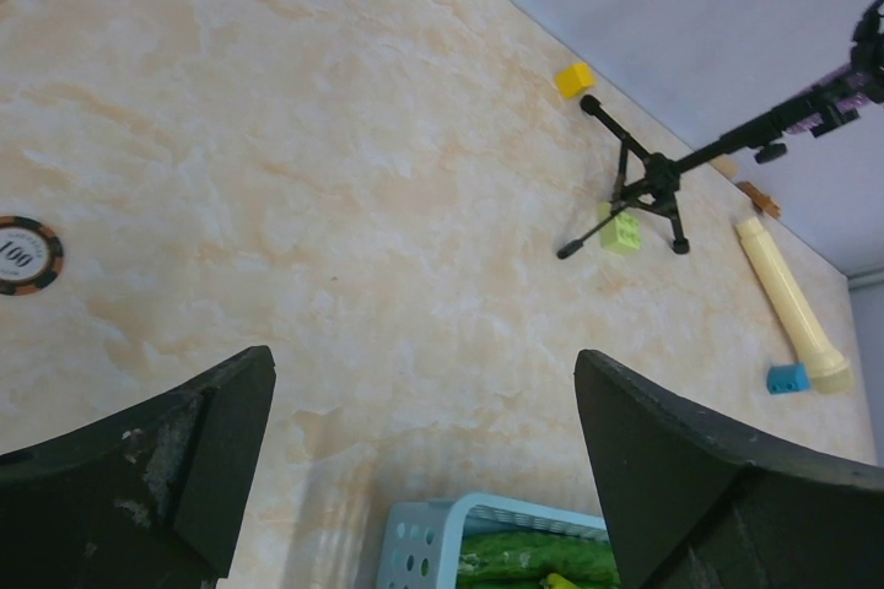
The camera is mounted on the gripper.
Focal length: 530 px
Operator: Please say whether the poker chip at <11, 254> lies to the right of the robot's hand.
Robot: no
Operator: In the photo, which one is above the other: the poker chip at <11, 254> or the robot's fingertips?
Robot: the poker chip at <11, 254>
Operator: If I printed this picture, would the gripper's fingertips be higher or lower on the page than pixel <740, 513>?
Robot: higher
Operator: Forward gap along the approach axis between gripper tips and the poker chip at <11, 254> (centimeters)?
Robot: 9.6
